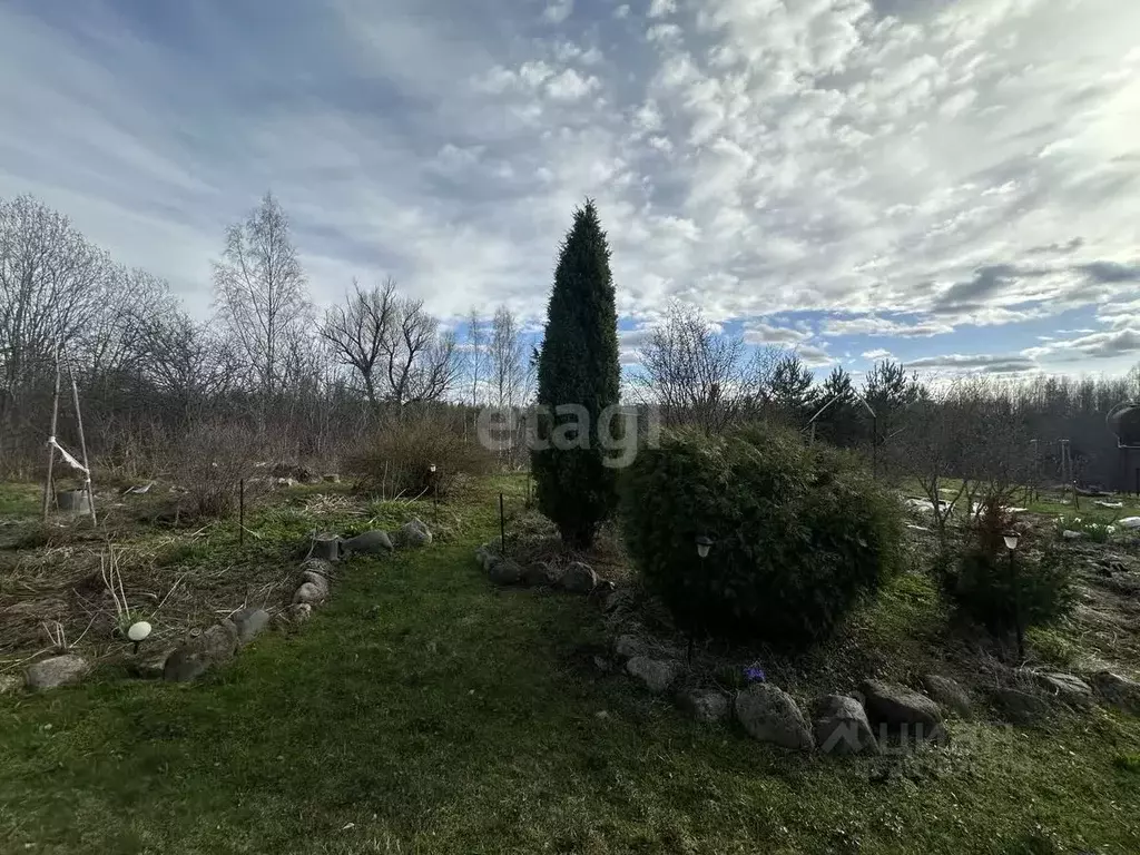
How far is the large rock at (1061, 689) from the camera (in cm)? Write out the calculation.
Endpoints: (1037, 672), (1089, 706)
Actual size ≈ 40.0 cm
Size in pixels = √((1089 - 1037)² + (706 - 672)²) = 62 px
Focal length ≈ 510 px
Distance from the camera = focal length × actual size / size in pixels = 510 × 40.0 / 62 = 329.0 cm
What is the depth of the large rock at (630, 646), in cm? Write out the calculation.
Endpoints: (614, 646), (647, 646)
Actual size ≈ 22.6 cm
Size in pixels = 647 - 614 = 33 px
Distance from the camera = focal length × actual size / size in pixels = 510 × 22.6 / 33 = 349.3 cm
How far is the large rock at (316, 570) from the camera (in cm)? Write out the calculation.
Endpoints: (300, 565), (333, 576)
Actual size ≈ 34.0 cm
Size in pixels = √((333 - 300)² + (576 - 565)²) = 35 px
Distance from the camera = focal length × actual size / size in pixels = 510 × 34.0 / 35 = 495.4 cm
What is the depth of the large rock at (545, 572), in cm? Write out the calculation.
Endpoints: (523, 573), (562, 574)
Actual size ≈ 37.7 cm
Size in pixels = √((562 - 523)² + (574 - 573)²) = 39 px
Distance from the camera = focal length × actual size / size in pixels = 510 × 37.7 / 39 = 493.0 cm
